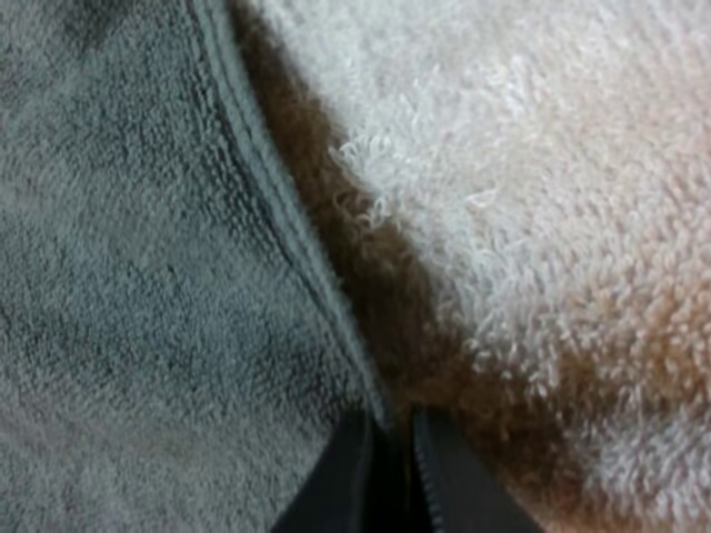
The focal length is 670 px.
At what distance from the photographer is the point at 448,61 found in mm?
116

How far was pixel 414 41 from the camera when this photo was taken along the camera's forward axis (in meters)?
0.118
